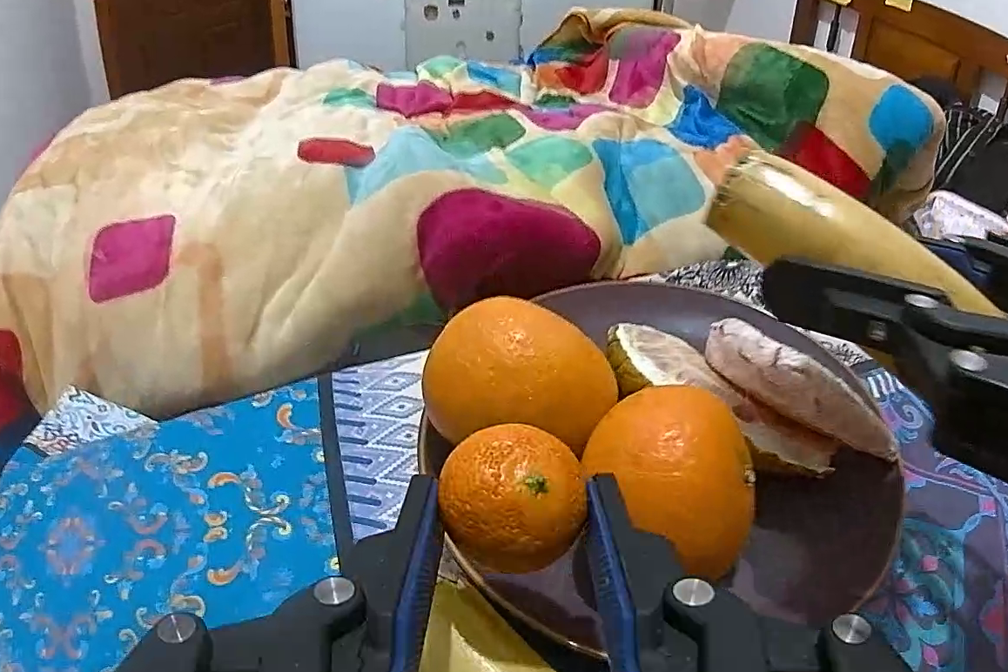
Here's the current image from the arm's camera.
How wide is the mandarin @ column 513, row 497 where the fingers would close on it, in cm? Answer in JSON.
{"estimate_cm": 3.0}
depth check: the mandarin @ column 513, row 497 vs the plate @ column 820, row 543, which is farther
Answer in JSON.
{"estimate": "plate"}
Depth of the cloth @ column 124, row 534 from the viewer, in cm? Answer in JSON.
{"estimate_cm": 16.9}
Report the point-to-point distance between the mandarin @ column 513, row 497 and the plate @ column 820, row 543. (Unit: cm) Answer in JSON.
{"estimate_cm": 13.5}
